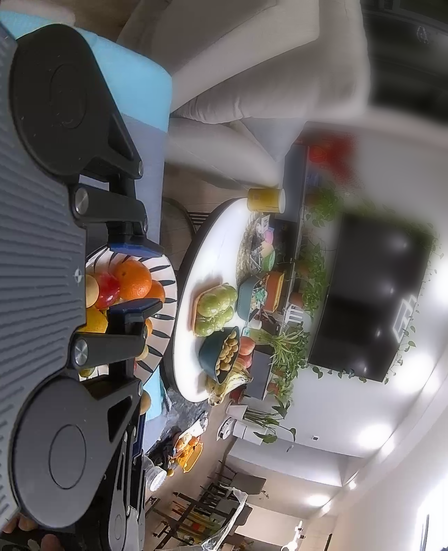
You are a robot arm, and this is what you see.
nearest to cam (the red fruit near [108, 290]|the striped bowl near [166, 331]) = The red fruit
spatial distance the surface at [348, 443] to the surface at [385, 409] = 0.82 m
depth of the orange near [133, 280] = 0.23 m
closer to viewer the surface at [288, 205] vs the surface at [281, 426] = The surface at [288, 205]
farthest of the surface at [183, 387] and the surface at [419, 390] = The surface at [419, 390]
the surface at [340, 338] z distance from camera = 2.39 m
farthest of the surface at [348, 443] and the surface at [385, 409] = The surface at [348, 443]
